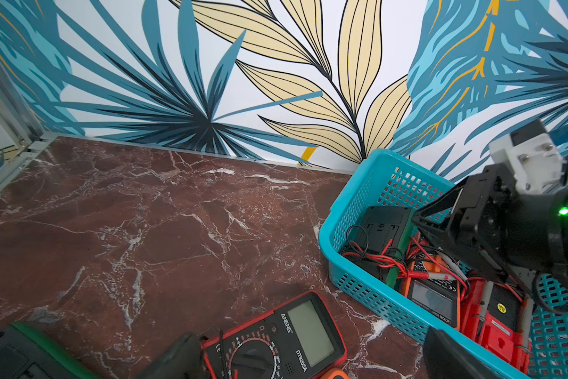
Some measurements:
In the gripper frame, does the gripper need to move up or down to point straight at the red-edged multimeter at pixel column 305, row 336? Down
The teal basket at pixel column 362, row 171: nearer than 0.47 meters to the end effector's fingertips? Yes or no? Yes
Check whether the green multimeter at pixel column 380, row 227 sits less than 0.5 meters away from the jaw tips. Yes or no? Yes
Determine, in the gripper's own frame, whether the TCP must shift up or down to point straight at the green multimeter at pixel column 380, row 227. Down
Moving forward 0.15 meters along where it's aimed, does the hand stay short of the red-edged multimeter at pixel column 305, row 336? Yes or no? No
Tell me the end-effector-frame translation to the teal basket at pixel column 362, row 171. Right by 0.080 meters, down by 0.033 meters, forward by 0.297 meters
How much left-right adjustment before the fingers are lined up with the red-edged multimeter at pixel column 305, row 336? Left by 0.008 meters
